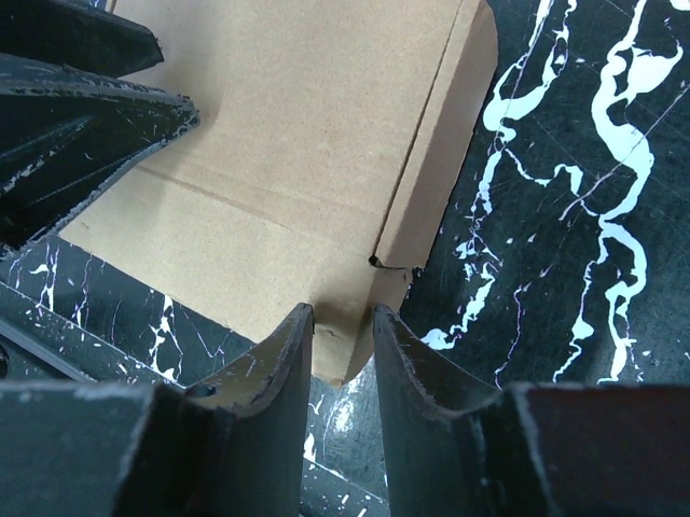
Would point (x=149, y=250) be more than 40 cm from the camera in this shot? no
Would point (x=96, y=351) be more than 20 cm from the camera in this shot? yes
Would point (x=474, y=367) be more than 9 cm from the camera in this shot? yes
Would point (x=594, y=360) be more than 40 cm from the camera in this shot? no
